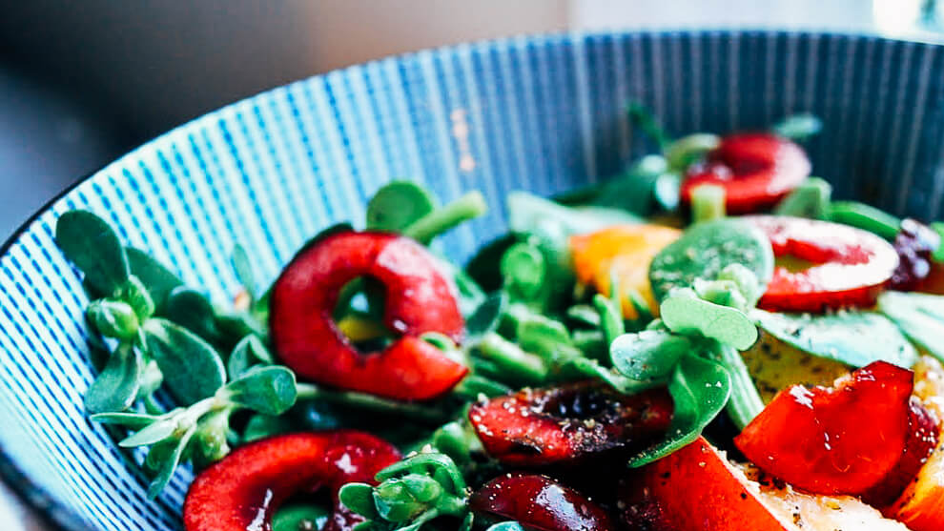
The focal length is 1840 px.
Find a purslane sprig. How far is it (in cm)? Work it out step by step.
Pixel: (203, 422)
Edge pixels: (121, 447), (294, 378)
Size in the image = √((294 - 121)² + (447 - 378)²) = 186 px
Physical size ≈ 2.2 cm
Depth = focal length · physical size / size in the image = 1840 · 2.2 / 186 = 21.8 cm
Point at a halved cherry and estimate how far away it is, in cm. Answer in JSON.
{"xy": [267, 487], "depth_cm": 22.1}
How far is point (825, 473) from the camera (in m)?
0.201
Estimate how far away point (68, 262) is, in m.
0.221
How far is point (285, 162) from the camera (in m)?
0.257
